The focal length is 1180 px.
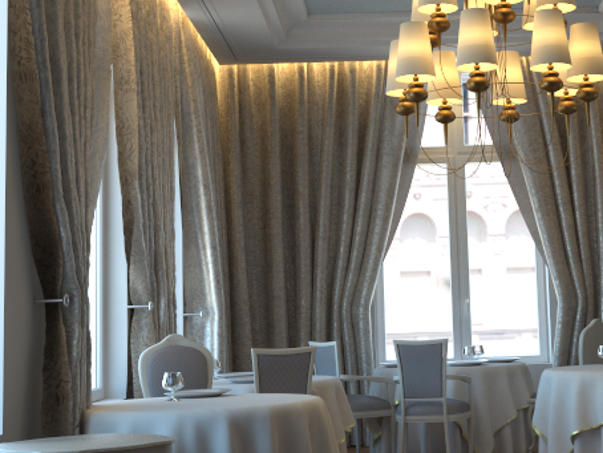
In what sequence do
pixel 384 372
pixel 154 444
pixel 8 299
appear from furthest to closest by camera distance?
pixel 384 372, pixel 8 299, pixel 154 444

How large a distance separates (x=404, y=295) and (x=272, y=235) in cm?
711

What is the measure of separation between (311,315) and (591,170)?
3.38 metres

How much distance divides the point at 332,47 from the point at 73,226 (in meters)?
5.81

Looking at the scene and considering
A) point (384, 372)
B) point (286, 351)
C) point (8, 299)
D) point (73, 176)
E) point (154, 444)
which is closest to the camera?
point (154, 444)

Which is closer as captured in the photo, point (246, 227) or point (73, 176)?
point (73, 176)

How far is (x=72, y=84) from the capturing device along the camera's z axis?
22.6 feet

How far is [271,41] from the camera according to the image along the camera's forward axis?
11.7m

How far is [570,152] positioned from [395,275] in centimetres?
721

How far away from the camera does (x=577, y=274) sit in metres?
12.1

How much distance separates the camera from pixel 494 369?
10.8 metres

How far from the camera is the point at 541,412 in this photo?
31.0ft

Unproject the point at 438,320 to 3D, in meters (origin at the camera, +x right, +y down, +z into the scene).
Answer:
(2.24, 1.54, 19.15)

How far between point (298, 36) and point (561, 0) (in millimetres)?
4904

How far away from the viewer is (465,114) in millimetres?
19394

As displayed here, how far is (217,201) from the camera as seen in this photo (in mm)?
11859

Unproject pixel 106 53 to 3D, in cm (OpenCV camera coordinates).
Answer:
(-128, -114, 790)

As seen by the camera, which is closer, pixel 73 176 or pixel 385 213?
pixel 73 176

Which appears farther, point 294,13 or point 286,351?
point 294,13

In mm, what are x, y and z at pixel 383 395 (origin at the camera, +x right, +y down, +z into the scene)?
(764, 1564, 11004)

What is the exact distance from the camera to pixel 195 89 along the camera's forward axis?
10963 millimetres

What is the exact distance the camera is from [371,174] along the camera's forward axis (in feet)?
40.9

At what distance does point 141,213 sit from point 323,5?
3587 millimetres
